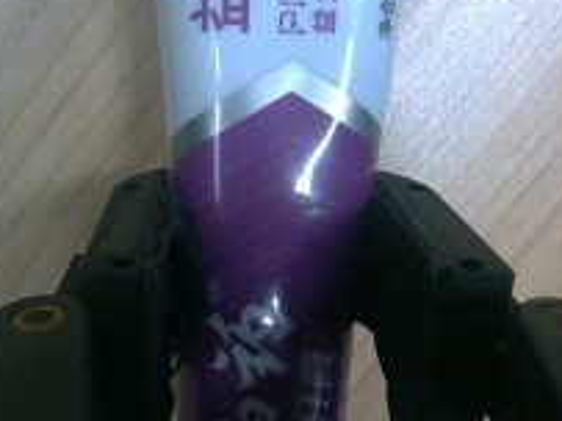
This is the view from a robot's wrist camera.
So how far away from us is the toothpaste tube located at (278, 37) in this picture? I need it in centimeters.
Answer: 7.4 cm.
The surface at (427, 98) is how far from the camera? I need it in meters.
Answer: 0.108 m.
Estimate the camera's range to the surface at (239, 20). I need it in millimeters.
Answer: 74 mm.
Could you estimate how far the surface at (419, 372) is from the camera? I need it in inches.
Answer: 3.0 in.
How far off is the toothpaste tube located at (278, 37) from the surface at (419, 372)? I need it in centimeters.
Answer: 4.4 cm.
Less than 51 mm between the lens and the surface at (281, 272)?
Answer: No.
